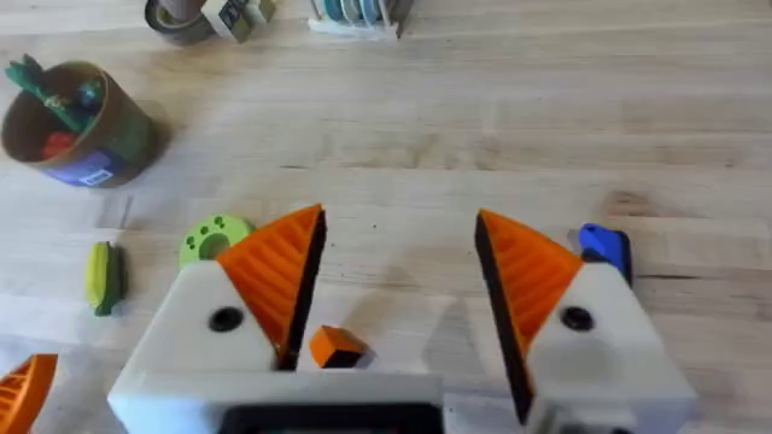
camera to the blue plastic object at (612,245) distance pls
388 mm.
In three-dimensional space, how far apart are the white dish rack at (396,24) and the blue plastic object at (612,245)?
363 mm.
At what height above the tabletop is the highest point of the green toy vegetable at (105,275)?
32 mm.
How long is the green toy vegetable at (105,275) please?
84 mm.
